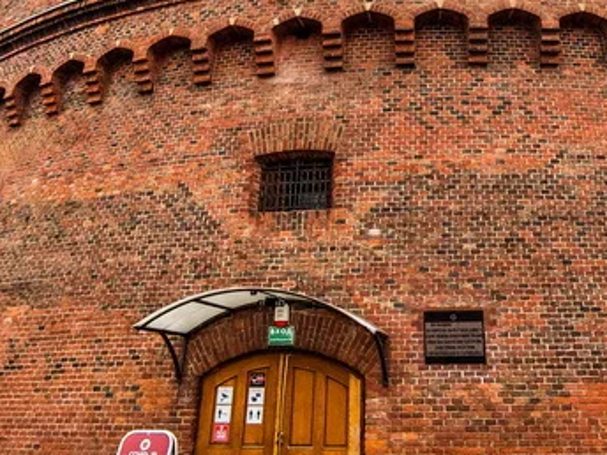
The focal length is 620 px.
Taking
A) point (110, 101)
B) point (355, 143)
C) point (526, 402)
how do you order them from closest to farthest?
point (526, 402)
point (355, 143)
point (110, 101)

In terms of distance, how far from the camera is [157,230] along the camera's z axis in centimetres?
946

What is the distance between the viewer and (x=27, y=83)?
11548mm

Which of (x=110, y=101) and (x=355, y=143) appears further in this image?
(x=110, y=101)

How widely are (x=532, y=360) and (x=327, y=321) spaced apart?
8.51 feet

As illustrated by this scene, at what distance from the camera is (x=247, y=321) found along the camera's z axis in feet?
28.3

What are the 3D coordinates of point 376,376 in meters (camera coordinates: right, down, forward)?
(0.95, 1.80, 7.95)

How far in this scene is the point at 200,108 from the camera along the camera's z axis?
9806 mm

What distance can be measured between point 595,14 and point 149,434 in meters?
8.33

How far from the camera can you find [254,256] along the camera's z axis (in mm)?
8869

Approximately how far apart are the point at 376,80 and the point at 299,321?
11.8ft

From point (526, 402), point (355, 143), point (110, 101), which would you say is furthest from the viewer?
point (110, 101)

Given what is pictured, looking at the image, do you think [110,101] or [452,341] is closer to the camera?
[452,341]

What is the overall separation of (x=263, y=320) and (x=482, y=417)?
3016mm

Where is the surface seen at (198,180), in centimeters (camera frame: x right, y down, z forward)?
(-149, -73, 945)

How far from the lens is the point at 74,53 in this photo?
36.0ft

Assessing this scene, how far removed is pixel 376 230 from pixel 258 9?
4044 mm

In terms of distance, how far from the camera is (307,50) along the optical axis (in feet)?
31.0

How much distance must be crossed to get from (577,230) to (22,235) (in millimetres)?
8473

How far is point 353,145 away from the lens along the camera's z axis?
886cm

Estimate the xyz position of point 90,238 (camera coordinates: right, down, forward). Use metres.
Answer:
(-3.08, 0.10, 9.90)

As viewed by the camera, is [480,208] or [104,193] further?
[104,193]

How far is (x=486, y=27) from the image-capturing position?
8623mm
